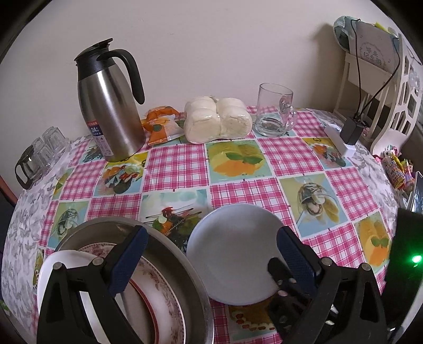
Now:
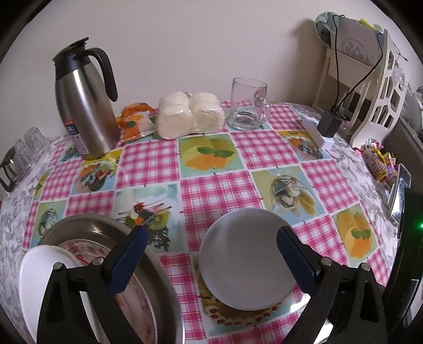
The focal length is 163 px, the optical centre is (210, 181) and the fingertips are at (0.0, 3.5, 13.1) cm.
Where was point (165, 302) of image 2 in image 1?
[193, 307]
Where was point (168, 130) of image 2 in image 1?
[196, 135]
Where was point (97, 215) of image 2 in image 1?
[122, 218]
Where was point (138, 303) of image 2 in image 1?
[167, 308]
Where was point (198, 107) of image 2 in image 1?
[226, 113]
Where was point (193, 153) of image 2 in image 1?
[221, 159]
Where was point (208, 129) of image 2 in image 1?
[235, 134]
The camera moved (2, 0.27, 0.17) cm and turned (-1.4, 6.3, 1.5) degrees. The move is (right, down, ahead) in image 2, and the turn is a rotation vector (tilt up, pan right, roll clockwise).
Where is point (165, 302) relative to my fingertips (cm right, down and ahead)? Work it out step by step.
Same point in image 1: (193, 307)
Lens distortion: too large to triangulate
Estimated depth: about 11.8 cm
Right of the camera: about -4.2 cm
Down from the camera: about 11.4 cm
Offset = (right, down, depth) - fingertips = (-4.2, 11.4, 11.8) - (0.0, 3.5, 13.1) = (-4.2, 7.9, -1.3) cm
Is that point where the fingertips would close? no
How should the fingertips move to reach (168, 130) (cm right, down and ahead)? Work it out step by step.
Same point in image 1: (196, 135)
Lens distortion: small
Corrected for the turn = (196, 135) rotated by (1.4, -6.3, -1.5) degrees = (176, 131)
Parallax in x = 176 - 168 = 8 px, too small to triangulate
Estimated depth: about 31.9 cm
Right of the camera: about -8.8 cm
Down from the camera: about -10.7 cm
Offset = (right, down, depth) - fingertips = (-8.8, -10.7, 31.9) - (0.0, 3.5, 13.1) = (-8.8, -14.2, 18.8) cm
Is that point where the fingertips would close? no
